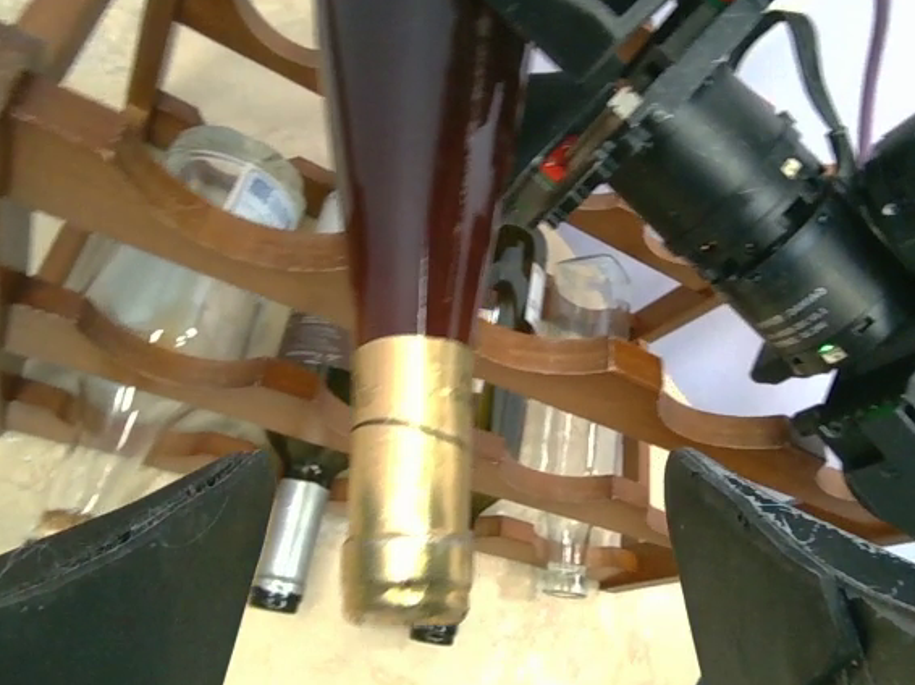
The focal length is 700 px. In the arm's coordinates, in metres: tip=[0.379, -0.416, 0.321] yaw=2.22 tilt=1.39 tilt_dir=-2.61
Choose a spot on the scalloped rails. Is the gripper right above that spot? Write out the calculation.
Scalloped rails: at (130, 228)
Going straight down, the gripper lands at: (449, 474)
Error right in the picture ≈ -0.076 m
Error up in the picture ≈ 0.075 m
Picture right, in the arm's axes = (cos(yaw), sin(yaw)) = (cos(2.22), sin(2.22)) = (-0.605, 0.797)
Picture up, in the arm's axes = (-sin(yaw), cos(yaw)) = (-0.797, -0.605)
Move = error right × picture right + error up × picture up = -0.076 × (-0.605, 0.797) + 0.075 × (-0.797, -0.605) = (-0.014, -0.106) m
Target = tip + move = (0.379, -0.416) + (-0.014, -0.106) = (0.365, -0.522) m
Distance to move = √((-0.014)² + (-0.106)²) = 0.107 m
Lined up (within 0.02 m)? 0.107 ≥ 0.02, so no
